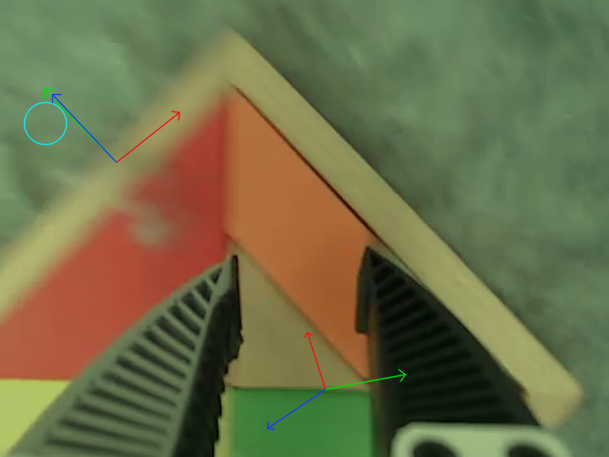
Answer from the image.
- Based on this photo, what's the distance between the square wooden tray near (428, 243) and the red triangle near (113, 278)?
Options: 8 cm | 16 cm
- 8 cm
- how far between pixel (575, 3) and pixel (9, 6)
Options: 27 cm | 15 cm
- 15 cm
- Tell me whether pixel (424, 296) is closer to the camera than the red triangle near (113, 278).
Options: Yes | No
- Yes
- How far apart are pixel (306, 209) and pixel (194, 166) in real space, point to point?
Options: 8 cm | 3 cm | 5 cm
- 3 cm
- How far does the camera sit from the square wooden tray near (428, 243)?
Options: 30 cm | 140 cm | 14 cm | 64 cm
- 14 cm
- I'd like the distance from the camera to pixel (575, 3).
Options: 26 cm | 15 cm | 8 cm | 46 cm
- 15 cm
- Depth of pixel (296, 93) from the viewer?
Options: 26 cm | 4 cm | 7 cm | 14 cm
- 14 cm
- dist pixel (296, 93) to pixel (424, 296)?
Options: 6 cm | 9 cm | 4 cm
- 6 cm
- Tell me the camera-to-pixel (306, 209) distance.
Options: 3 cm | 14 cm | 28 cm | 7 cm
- 14 cm
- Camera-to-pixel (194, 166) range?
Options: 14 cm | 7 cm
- 14 cm
